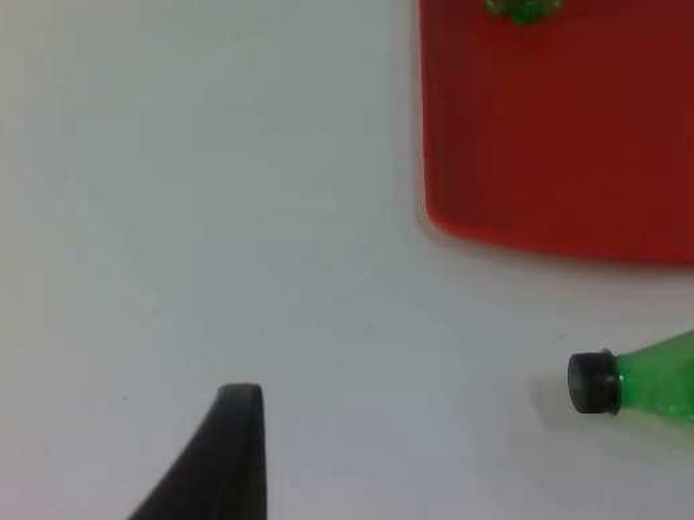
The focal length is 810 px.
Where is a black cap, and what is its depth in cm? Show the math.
Location: (593, 373)
Edge pixels: (594, 353), (594, 412)
Size in pixels = 412 - 353 = 59 px
Actual size ≈ 2.9 cm
Distance = focal length · actual size / size in pixels = 810 · 2.9 / 59 = 39.8 cm
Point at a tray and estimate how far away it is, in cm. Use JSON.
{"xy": [564, 121], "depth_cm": 55.3}
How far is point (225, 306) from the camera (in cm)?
47.3
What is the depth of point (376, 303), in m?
0.469
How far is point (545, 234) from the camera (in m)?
0.479
